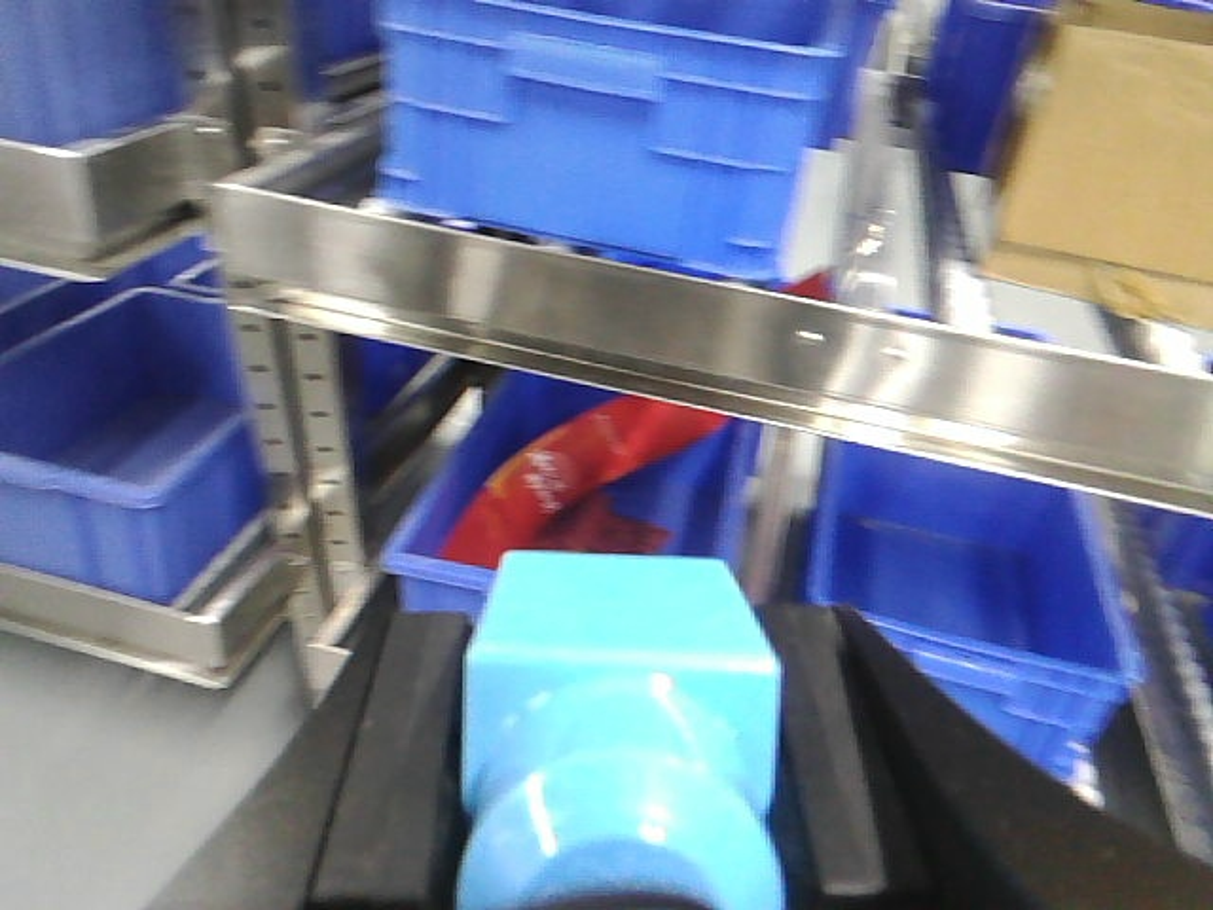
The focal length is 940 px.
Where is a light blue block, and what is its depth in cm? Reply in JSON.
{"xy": [618, 757], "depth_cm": 8.5}
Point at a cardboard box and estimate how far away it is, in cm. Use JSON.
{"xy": [1111, 152], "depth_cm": 67.8}
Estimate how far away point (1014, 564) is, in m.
1.436
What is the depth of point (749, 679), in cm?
9.3
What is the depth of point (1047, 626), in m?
1.250
